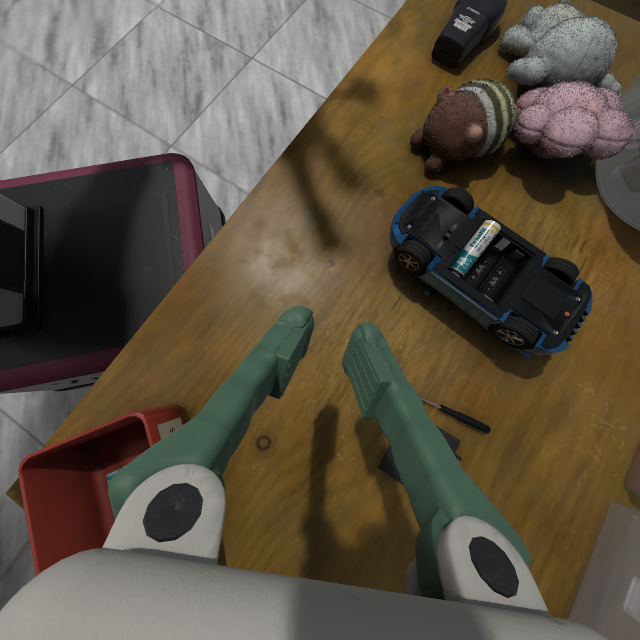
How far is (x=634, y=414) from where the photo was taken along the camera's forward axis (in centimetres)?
23.5

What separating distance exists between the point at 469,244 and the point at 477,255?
1.1 centimetres

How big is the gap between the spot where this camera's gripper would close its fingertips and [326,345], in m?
0.112

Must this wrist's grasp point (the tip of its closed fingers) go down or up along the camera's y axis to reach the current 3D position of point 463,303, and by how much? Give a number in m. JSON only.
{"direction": "up", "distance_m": 0.024}

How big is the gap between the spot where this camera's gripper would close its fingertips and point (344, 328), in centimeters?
11.6

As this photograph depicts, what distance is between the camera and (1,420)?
0.608 m

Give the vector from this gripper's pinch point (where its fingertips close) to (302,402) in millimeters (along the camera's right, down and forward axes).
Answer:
(-21, 66, 100)

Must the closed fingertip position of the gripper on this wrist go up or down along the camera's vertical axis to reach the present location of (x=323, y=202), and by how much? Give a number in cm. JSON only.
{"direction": "up", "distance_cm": 13.7}

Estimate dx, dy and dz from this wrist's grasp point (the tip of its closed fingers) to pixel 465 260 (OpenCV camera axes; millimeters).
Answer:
(118, -60, 79)

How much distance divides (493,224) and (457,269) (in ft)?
0.146

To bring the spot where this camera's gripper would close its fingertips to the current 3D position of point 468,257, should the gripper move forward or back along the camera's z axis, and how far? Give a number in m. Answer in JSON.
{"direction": "forward", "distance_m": 0.079}

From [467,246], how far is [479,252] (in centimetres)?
1.1

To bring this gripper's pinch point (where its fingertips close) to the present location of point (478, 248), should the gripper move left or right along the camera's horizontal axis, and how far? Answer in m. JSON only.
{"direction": "right", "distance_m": 0.127}

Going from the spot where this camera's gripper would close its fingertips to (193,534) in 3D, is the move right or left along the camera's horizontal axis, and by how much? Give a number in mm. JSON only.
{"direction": "left", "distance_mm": 27}

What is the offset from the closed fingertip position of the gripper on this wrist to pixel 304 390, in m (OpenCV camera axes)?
(-0.019, 0.056, 0.103)

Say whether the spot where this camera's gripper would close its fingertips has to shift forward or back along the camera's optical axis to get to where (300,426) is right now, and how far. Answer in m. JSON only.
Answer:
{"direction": "forward", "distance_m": 0.096}

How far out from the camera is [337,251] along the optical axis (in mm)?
265

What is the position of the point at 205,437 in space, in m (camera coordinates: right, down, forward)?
(-0.028, 0.029, 0.062)

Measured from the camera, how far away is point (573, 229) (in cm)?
27.1

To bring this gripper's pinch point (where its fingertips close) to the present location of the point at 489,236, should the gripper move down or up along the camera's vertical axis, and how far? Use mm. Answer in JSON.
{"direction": "up", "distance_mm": 79}
